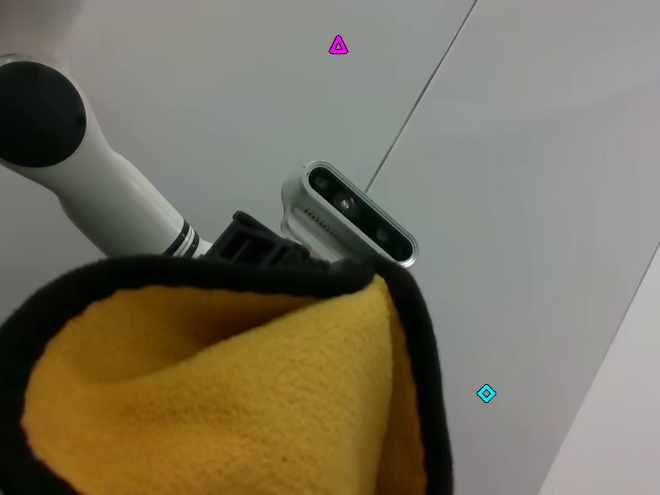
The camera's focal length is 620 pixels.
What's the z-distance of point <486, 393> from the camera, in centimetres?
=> 82.2
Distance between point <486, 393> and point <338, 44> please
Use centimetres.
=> 47.8
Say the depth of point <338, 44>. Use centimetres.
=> 72.7
